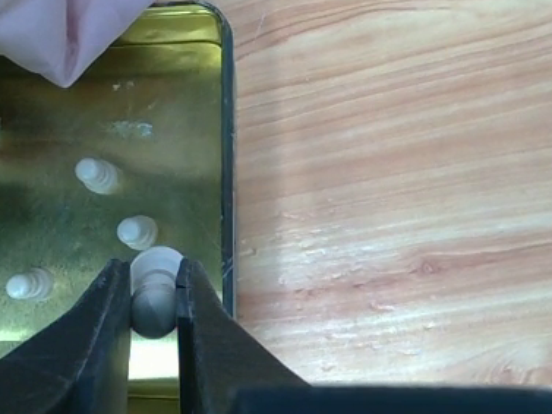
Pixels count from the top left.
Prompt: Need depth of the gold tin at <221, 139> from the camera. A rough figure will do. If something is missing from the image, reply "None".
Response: 294 mm

